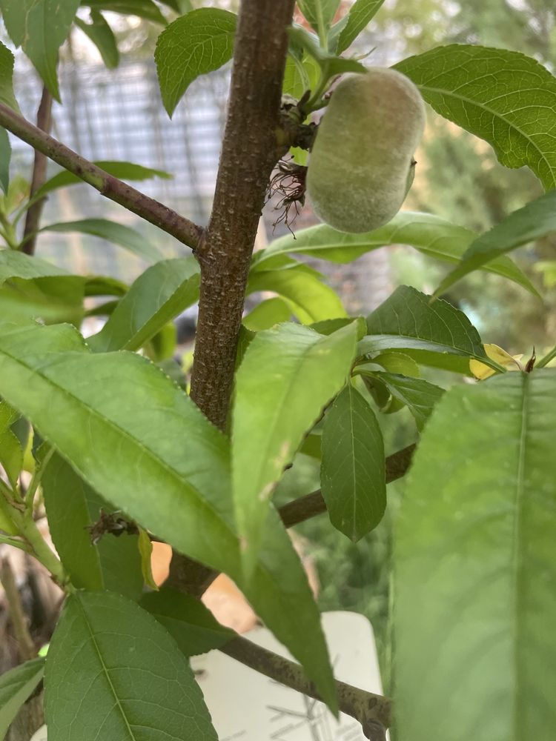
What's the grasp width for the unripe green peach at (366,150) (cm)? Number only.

2.2

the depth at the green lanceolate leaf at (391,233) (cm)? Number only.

27.9

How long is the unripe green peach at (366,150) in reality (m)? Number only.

0.036

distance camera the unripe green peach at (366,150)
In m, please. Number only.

0.199

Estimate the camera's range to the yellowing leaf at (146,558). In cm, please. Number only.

24.0

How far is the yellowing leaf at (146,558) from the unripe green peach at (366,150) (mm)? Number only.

117

